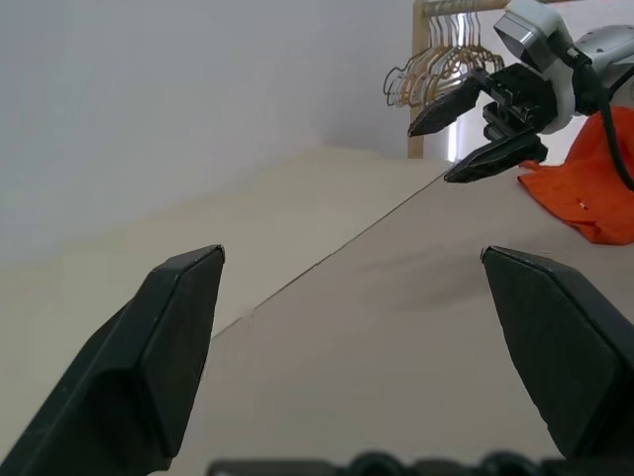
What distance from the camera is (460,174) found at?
32.4cm

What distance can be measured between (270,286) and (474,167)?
10.11 inches

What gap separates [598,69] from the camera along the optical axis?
30.6cm

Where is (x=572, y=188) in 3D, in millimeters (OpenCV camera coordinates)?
(412, -80, 617)

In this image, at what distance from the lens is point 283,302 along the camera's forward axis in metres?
0.424

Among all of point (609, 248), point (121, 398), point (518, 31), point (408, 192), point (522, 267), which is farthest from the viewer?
point (408, 192)

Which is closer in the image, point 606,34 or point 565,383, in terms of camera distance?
point 565,383

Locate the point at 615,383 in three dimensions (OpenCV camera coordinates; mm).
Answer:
(47, 23, 60)

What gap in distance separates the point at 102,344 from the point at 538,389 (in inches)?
3.30

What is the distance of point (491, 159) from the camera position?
0.322 meters

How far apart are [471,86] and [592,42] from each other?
97 mm

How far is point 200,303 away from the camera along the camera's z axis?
3.31 inches

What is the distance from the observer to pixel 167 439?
68mm

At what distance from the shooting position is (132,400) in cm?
6.2

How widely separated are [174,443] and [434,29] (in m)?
0.953

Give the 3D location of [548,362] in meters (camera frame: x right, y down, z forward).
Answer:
(0.046, 0.025, 0.076)

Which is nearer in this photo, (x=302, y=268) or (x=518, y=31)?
(x=518, y=31)

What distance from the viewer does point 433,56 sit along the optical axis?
2.748ft

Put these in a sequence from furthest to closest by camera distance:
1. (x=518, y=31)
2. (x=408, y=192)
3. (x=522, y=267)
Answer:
(x=408, y=192), (x=518, y=31), (x=522, y=267)

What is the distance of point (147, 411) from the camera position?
63mm

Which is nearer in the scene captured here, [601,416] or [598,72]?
[601,416]

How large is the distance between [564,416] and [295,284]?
393 mm

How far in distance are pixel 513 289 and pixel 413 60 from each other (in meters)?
0.862
